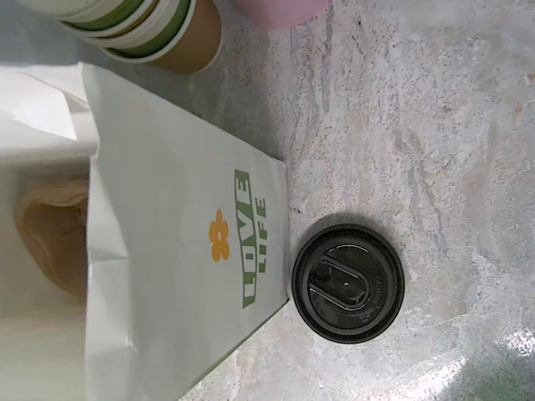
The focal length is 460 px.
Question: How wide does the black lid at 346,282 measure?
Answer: 0.086 m

